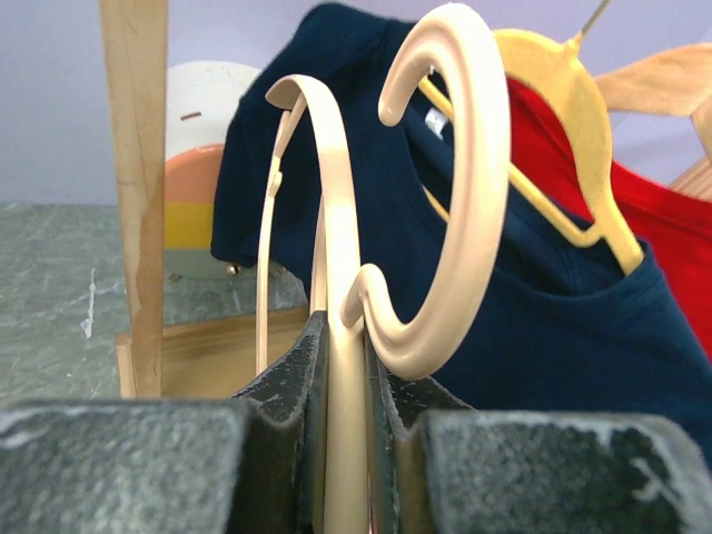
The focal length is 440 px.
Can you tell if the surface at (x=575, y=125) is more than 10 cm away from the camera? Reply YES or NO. YES
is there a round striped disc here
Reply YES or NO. YES
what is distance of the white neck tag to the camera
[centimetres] roughly 29.1 cm
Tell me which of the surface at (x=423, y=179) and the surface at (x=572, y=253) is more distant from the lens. the surface at (x=423, y=179)
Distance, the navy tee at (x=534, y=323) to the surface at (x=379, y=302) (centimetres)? roughly 18.4 cm
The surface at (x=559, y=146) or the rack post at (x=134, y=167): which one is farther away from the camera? the surface at (x=559, y=146)
